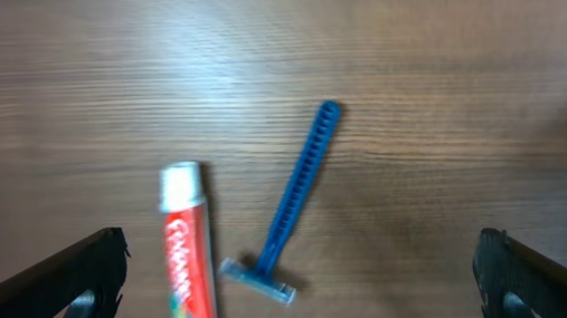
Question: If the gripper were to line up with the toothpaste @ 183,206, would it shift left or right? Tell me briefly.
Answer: With the gripper as reference, the toothpaste @ 183,206 sits to the left.

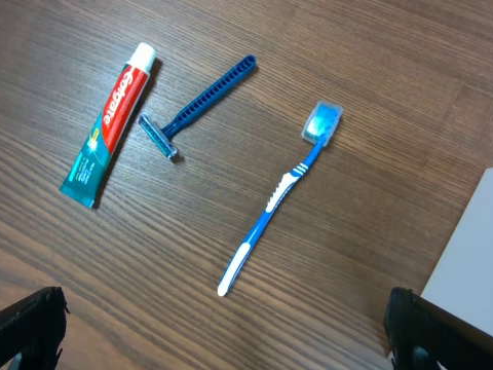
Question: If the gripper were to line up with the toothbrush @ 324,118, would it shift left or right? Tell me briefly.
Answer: With the gripper as reference, the toothbrush @ 324,118 sits to the right.

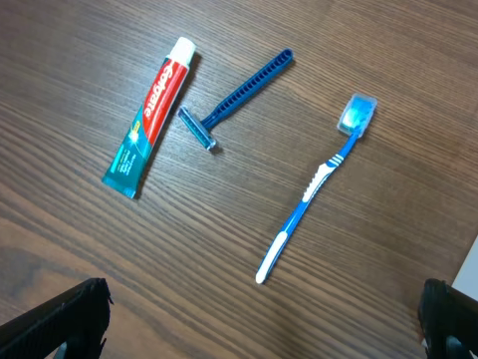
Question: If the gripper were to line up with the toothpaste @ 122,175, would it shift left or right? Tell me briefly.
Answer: With the gripper as reference, the toothpaste @ 122,175 sits to the left.

